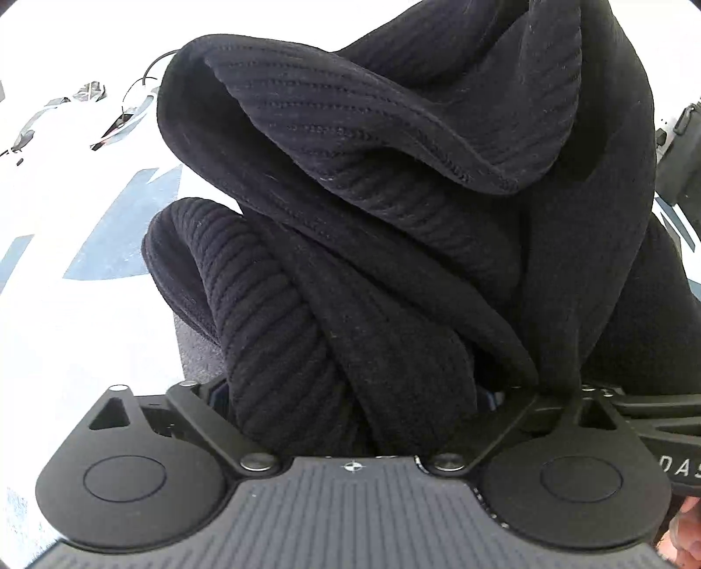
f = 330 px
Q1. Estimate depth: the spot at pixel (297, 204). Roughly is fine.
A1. approx. 8 cm

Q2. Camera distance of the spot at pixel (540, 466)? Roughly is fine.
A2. approx. 5 cm

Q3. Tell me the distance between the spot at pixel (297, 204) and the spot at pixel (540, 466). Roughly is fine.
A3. approx. 9 cm

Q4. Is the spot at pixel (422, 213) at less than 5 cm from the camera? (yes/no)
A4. no

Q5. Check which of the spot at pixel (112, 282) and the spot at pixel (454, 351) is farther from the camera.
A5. the spot at pixel (112, 282)

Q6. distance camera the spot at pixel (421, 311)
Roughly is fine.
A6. approx. 9 cm

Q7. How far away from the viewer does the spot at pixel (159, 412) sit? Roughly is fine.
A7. approx. 8 cm

